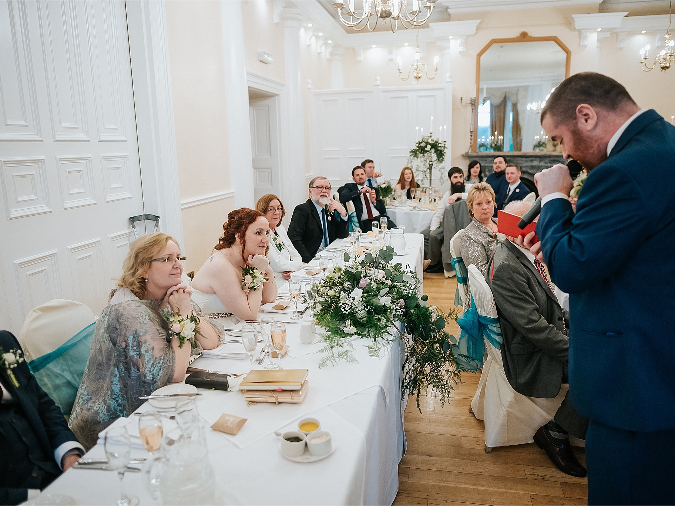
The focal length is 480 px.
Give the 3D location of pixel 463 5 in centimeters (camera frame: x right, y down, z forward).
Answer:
(227, -446, 856)

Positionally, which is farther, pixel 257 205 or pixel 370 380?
pixel 257 205

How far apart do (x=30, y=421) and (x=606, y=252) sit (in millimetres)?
1763

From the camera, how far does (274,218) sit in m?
3.95

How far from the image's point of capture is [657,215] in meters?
1.26

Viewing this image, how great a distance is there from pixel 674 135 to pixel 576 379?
760 mm

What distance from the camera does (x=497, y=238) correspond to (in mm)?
3413

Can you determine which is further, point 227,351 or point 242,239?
point 242,239

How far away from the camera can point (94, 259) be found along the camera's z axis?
335cm

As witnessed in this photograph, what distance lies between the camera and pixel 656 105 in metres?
8.90

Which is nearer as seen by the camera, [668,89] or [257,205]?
[257,205]

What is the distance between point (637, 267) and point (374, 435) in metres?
0.94

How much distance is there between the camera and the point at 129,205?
3.79m

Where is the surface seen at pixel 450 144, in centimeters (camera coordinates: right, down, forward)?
(214, -206, 905)

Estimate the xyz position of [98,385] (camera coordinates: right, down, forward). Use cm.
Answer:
(-88, 49, 175)

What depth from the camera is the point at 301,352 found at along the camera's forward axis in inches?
80.3

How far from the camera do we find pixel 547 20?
28.5 ft

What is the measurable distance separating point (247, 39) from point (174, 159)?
105 inches

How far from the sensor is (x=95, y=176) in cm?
336

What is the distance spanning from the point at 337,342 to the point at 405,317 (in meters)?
0.41

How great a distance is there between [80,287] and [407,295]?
7.49ft

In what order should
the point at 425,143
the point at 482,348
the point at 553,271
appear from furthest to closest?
the point at 425,143 > the point at 482,348 > the point at 553,271

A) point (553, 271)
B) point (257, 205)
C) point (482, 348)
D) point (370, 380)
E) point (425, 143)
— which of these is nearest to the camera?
point (553, 271)
